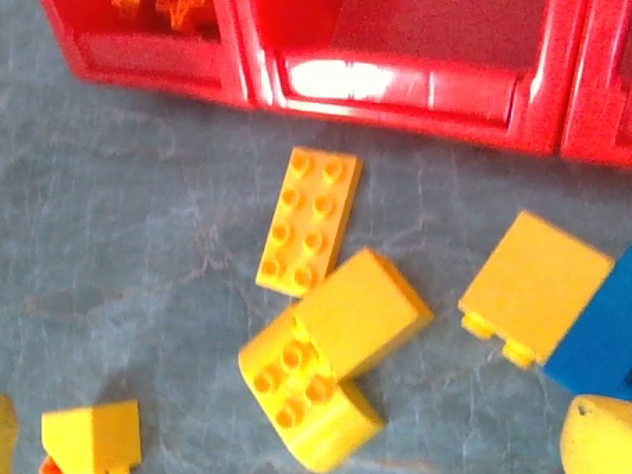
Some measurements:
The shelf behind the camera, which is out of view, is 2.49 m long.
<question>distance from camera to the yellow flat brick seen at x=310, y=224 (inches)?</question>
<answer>9.3 inches</answer>
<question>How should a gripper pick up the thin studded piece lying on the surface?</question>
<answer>Grip it gently across its narrow sides</answer>
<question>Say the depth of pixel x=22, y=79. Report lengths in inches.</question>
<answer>13.7 inches</answer>
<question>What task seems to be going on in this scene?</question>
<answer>Sorting or tidying toy bricks</answer>
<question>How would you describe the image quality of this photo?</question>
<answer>The photo is somewhat grainy and soft, with a bright glare on the red plastic.</answer>
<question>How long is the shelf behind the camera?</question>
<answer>The shelf behind the camera is 2.49 m long.</answer>
